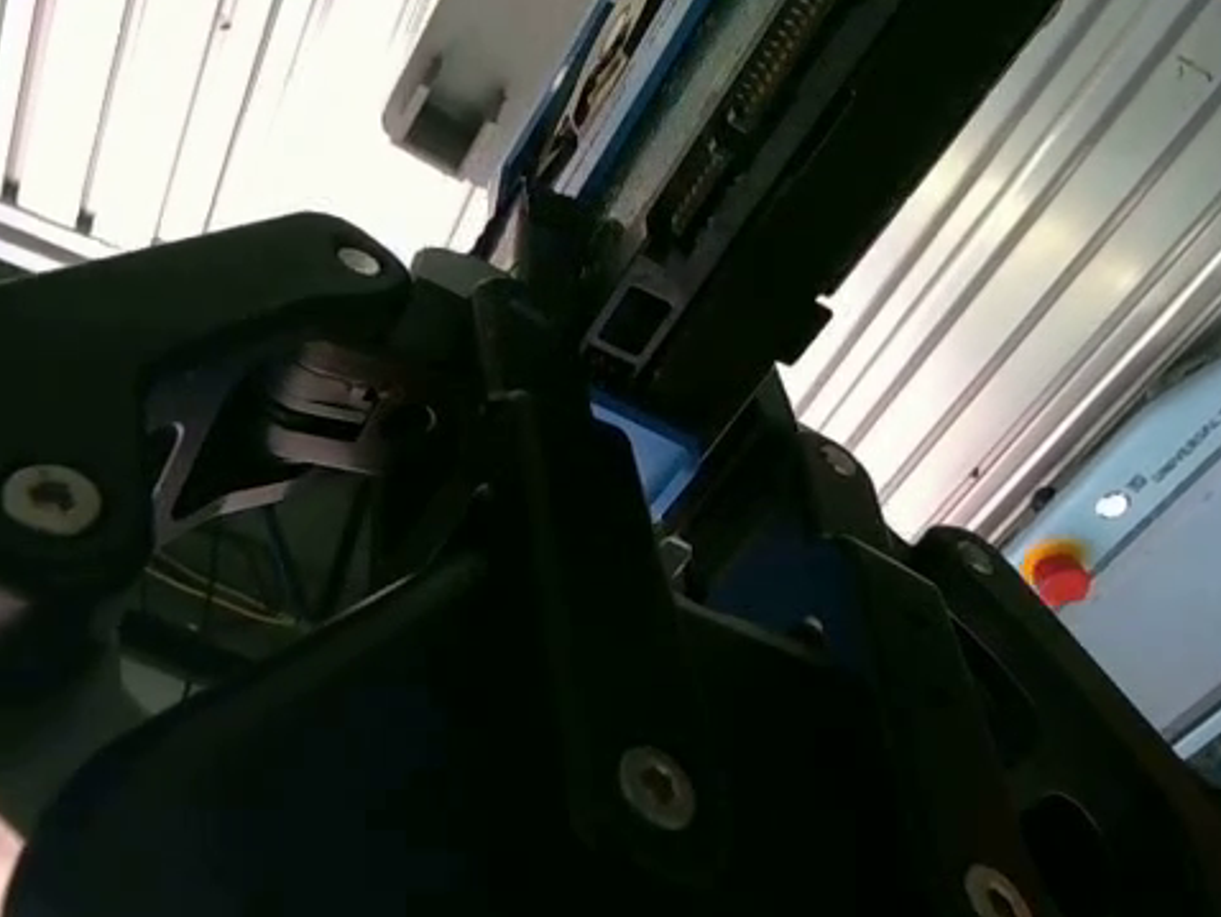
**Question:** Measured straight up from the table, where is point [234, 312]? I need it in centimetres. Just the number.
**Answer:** 39.8

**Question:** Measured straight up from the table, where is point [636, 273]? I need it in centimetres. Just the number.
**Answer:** 36.9

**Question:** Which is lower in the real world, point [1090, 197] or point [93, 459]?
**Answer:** point [1090, 197]

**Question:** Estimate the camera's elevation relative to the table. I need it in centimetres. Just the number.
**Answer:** 47.9

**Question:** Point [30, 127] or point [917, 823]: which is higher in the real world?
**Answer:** point [917, 823]

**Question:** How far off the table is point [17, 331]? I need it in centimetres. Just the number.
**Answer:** 41.1

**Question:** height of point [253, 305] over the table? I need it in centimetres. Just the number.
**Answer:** 39.6

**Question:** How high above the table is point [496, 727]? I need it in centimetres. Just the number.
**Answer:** 43.1

